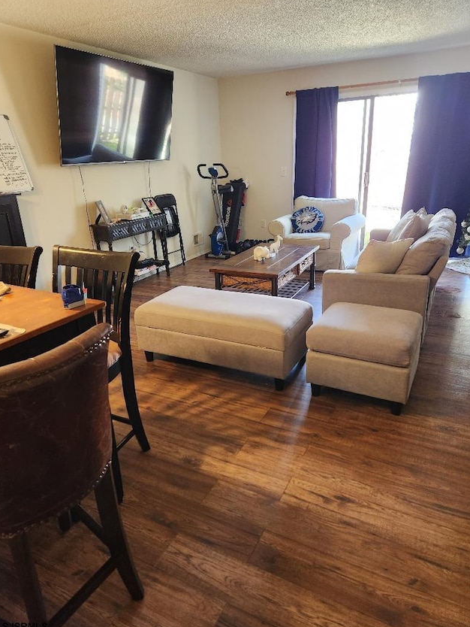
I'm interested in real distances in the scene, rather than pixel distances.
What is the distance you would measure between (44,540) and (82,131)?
11.6 feet

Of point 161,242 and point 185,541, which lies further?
point 161,242

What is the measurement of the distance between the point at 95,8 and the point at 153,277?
9.28 feet

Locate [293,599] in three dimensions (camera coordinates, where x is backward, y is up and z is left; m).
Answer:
(-1.36, -0.94, -0.19)

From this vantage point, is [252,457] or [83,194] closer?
[252,457]

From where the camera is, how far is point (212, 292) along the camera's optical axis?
9.99ft

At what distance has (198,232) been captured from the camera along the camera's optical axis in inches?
245

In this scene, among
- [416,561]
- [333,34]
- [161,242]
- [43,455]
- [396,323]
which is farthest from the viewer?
[161,242]

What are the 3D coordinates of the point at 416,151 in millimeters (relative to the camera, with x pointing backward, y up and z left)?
(-5228, 2048, -2295)

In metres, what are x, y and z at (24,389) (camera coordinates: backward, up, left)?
(-0.85, -0.16, 0.43)

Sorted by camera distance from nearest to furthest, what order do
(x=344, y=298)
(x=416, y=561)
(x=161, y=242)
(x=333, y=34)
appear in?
(x=416, y=561), (x=344, y=298), (x=333, y=34), (x=161, y=242)

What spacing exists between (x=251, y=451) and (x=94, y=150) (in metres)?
3.43

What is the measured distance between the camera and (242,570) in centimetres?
146

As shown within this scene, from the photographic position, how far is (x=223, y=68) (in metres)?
5.38

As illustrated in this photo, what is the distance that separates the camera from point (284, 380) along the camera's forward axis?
100 inches

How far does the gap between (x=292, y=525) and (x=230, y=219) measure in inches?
202

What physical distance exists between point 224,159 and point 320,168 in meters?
1.61

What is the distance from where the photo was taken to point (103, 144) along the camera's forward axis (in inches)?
166

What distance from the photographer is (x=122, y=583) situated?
145cm

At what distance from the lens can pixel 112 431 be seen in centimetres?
137

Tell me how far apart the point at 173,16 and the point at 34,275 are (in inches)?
98.9

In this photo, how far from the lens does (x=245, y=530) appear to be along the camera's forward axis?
1.62 metres

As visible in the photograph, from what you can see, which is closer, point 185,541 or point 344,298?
point 185,541
